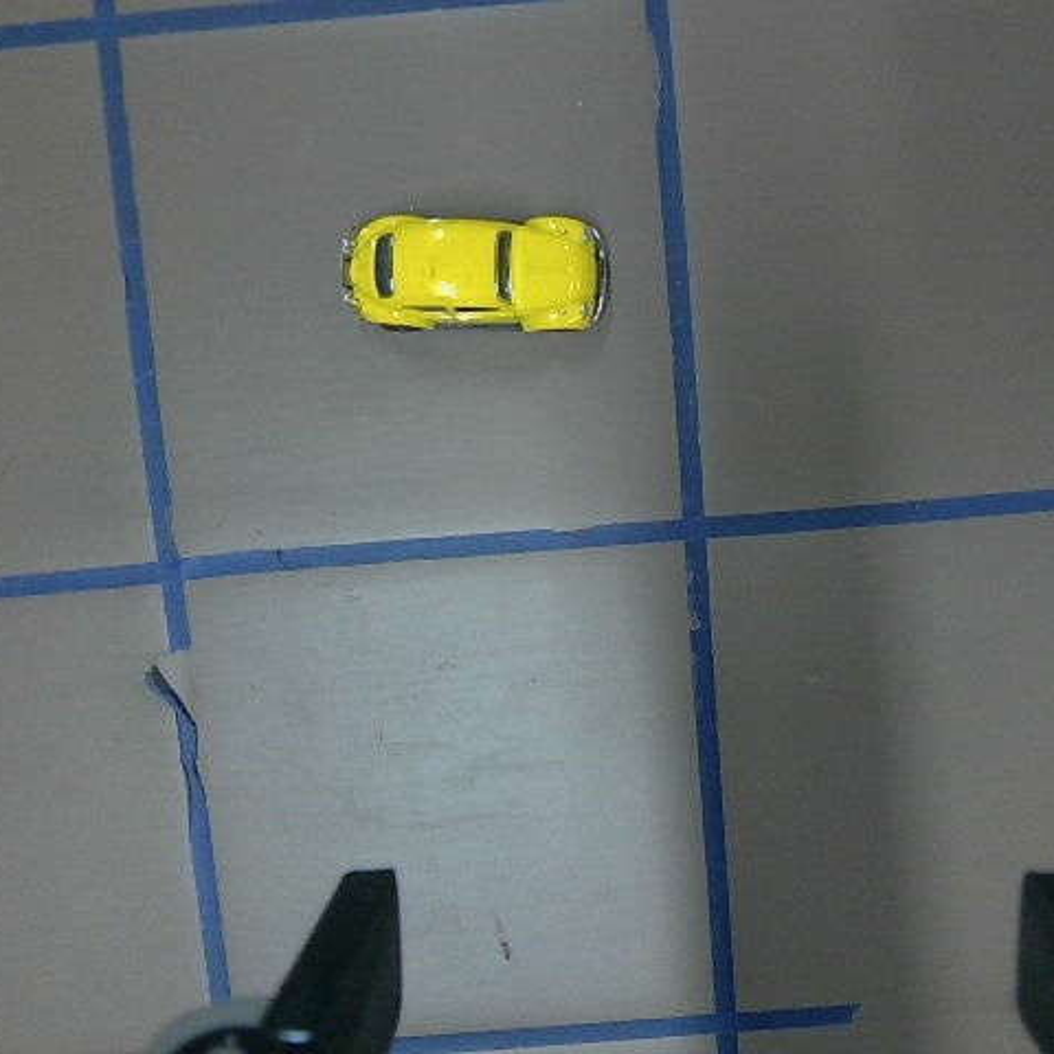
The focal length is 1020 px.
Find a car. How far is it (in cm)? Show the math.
Location: (420, 273)
Endpoints: (343, 273), (607, 273)
Span in pixels = 607 - 343 = 264 px
Physical span ≈ 11.5 cm
Depth = focal length · physical span / span in pixels = 1020 · 11.5 / 264 = 44.4 cm
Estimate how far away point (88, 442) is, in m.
0.461
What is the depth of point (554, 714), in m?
0.475
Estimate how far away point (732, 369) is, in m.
0.458
